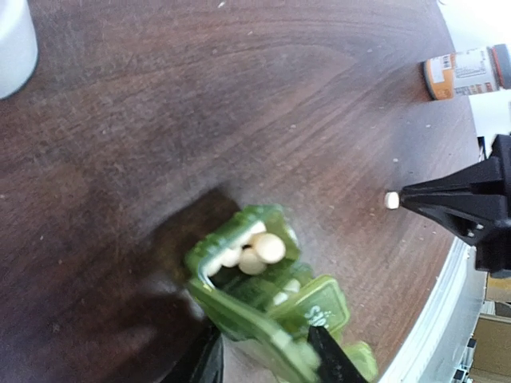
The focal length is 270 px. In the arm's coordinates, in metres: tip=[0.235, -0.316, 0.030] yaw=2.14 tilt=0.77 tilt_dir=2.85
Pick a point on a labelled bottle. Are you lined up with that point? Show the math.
Labelled bottle: pixel (477, 71)
Where the gripper would land if it went straight down: (265, 338)
Offset right in the picture: about 0.241 m
Offset up in the picture: about 0.193 m
Picture right, in the arm's axes = (cos(yaw), sin(yaw)) = (cos(2.14), sin(2.14)) = (-0.539, 0.842)
Picture up, in the arm's axes = (-sin(yaw), cos(yaw)) = (-0.842, -0.539)
Move = offset right * picture right + offset up * picture up = 0.241 * (-0.539, 0.842) + 0.193 * (-0.842, -0.539) = (-0.292, 0.099) m
Target = tip + move = (0.235, -0.316) + (-0.292, 0.099) = (-0.057, -0.217) m
Length of the move = sqrt((-0.292)^2 + 0.099^2) = 0.308 m
Lined up (within 0.02 m)? 0.308 >= 0.02, so no
